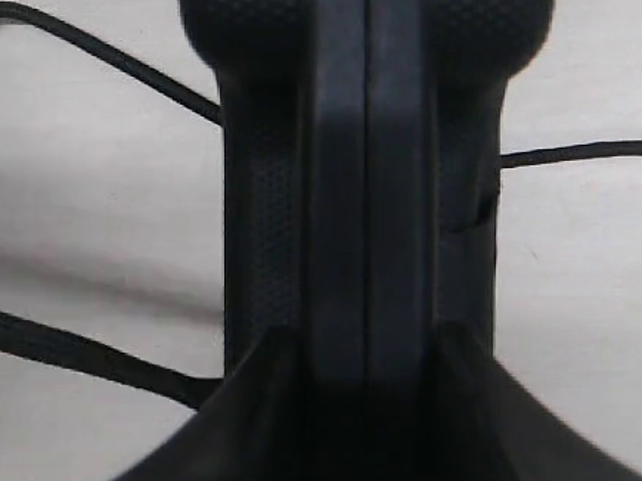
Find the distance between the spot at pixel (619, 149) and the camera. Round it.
31 centimeters.
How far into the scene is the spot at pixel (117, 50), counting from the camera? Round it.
32 centimeters.
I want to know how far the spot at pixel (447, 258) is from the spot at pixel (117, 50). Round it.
23 centimeters.
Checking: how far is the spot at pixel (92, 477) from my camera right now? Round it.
33 centimeters.
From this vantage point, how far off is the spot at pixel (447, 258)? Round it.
14 centimeters.
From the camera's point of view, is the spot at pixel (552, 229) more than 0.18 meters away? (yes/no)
Yes.
